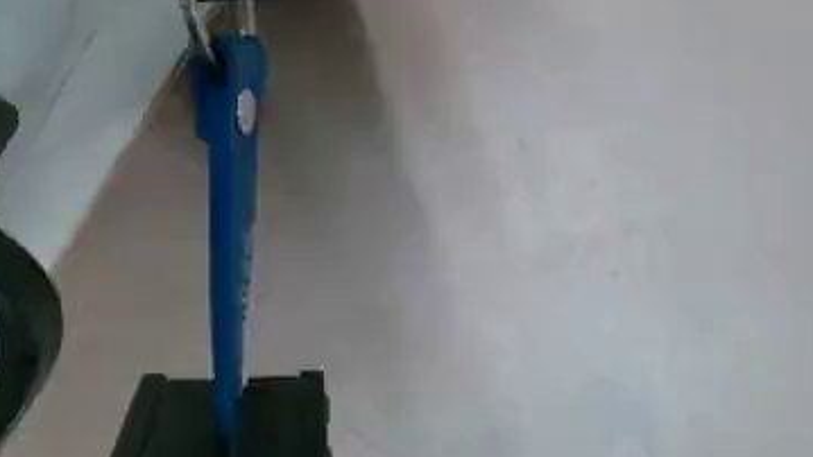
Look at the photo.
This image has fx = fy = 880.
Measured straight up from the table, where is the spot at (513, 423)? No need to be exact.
0 centimeters.
